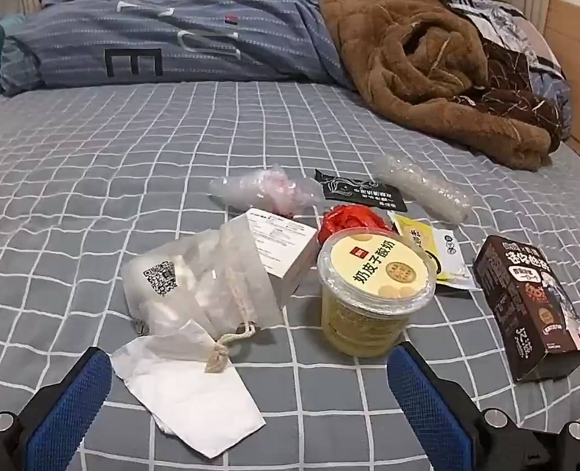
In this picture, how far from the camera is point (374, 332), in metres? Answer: About 0.224 metres.
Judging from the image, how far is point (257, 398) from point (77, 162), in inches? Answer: About 16.6 inches.
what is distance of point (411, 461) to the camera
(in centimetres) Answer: About 19.2 centimetres.
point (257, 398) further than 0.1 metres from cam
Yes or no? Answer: Yes.
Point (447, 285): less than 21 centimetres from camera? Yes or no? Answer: No.
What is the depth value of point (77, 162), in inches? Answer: About 16.7 inches.
